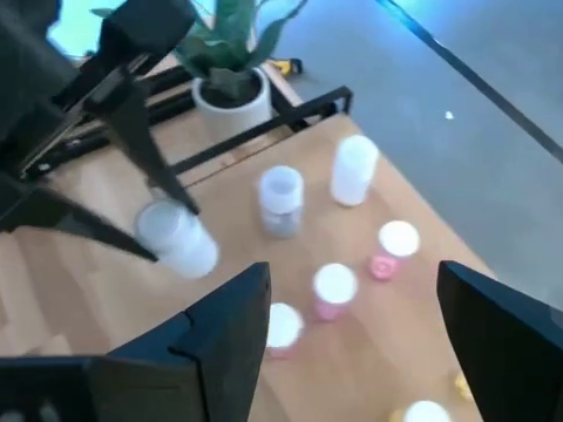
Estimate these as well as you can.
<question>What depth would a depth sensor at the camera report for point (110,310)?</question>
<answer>45.0 cm</answer>
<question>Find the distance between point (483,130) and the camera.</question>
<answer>164.0 cm</answer>
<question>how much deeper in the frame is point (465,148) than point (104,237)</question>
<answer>136.8 cm</answer>
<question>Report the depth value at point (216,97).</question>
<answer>50.7 cm</answer>
